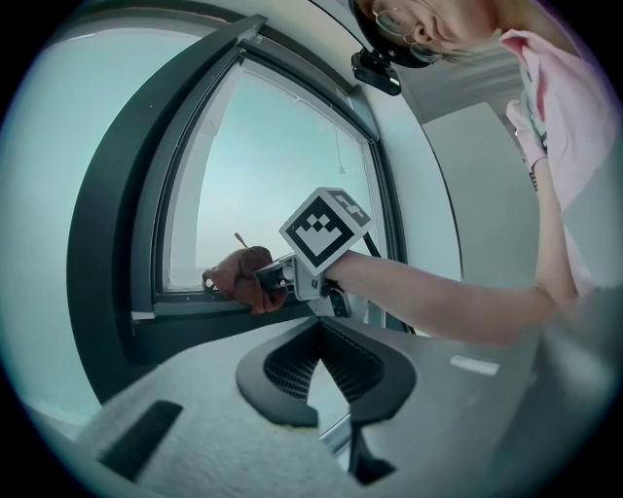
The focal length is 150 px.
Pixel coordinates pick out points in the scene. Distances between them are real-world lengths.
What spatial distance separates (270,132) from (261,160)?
0.383 feet

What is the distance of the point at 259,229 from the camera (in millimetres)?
325

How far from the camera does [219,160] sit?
271mm

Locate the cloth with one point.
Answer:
[238, 277]

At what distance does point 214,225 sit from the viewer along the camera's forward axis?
261 millimetres

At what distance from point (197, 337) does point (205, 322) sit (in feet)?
0.094

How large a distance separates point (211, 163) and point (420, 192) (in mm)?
867

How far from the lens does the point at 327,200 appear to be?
0.473 feet

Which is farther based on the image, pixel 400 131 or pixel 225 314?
pixel 400 131

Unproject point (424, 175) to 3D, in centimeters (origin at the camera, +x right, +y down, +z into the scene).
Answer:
(57.0, -38.3, 61.9)

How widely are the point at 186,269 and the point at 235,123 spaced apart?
1.265ft

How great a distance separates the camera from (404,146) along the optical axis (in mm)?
676

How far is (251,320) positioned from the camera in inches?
8.86

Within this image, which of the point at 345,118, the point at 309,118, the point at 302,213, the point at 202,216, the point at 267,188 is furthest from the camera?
the point at 345,118

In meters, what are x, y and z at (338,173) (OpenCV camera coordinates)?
(0.093, -0.310, 0.564)

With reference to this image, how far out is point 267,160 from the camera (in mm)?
354

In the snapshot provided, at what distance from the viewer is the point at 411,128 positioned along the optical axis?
634 millimetres

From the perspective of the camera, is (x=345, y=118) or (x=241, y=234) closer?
(x=241, y=234)
